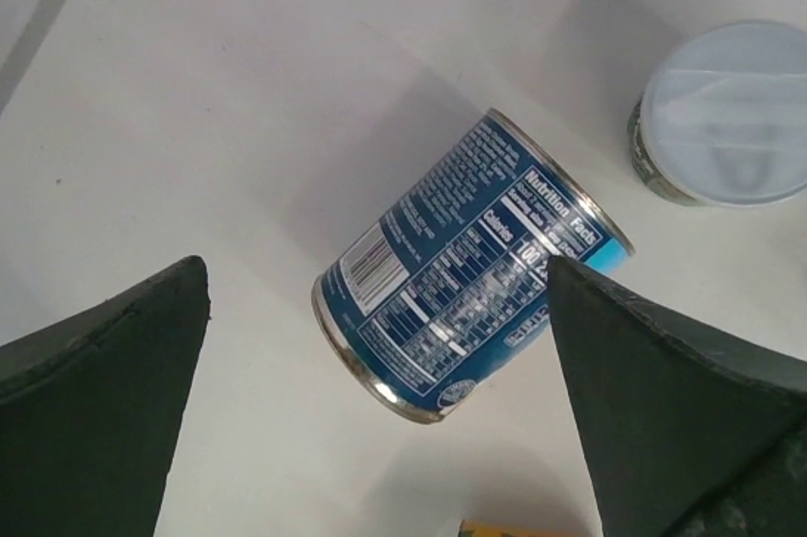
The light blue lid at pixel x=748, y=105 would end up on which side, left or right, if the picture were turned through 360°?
Right

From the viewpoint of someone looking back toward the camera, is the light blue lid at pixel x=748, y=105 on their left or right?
Left

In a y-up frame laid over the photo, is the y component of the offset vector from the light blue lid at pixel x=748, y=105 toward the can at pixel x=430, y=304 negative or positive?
Negative

